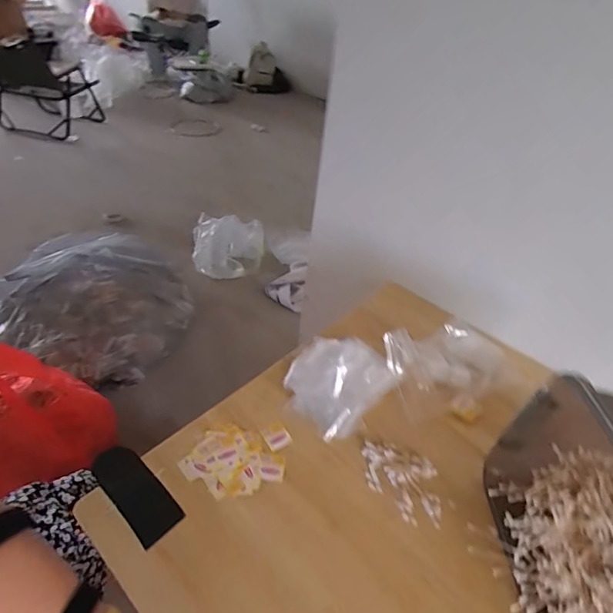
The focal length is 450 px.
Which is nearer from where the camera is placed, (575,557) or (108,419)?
(575,557)

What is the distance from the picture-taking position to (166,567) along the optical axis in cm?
56.9

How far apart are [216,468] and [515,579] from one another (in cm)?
43.0

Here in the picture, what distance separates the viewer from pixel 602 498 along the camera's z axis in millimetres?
583

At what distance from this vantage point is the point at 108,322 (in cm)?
143.0

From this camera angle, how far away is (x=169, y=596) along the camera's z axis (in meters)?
0.548

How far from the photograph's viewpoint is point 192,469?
0.670 metres

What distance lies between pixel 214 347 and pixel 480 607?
123.5cm

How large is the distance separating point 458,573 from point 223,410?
1.351ft

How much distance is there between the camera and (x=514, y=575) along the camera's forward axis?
0.578 meters

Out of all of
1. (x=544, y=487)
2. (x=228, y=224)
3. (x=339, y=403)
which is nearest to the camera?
(x=544, y=487)

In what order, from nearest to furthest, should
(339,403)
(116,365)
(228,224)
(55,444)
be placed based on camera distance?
(339,403) < (55,444) < (116,365) < (228,224)

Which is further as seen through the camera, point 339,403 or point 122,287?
point 122,287

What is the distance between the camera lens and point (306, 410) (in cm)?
75.5

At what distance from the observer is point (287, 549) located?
585 mm

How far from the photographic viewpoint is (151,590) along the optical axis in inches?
21.69

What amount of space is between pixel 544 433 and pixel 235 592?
471 millimetres

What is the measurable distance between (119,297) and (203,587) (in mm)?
1128

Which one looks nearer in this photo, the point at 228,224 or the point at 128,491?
the point at 128,491

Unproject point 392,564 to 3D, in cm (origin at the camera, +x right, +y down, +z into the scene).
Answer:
(11.1, 33.4, 57.9)

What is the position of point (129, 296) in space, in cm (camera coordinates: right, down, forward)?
(-59.8, -3.5, 151.0)

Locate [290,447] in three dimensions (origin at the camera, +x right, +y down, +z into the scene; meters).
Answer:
(-0.025, 0.224, 0.711)

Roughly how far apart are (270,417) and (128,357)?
83.2 cm
